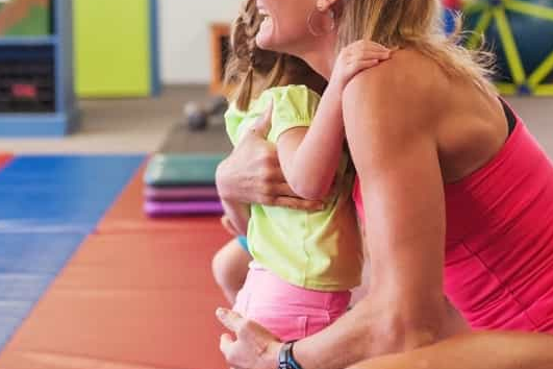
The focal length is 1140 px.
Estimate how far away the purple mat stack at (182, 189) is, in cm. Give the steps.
Edge pixels: (143, 185), (215, 185)
True size ≈ 28.1 cm
Size in the image = 215 − 143 = 72 px
Depth = focal length × true size / size in the image = 1140 × 28.1 / 72 = 444.9 cm
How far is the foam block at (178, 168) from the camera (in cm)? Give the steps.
Edge pixels: (145, 170), (216, 169)
True size ≈ 28.1 cm
Size in the image = √((216 − 145)² + (170 − 169)²) = 71 px
Depth = focal length × true size / size in the image = 1140 × 28.1 / 71 = 451.2 cm
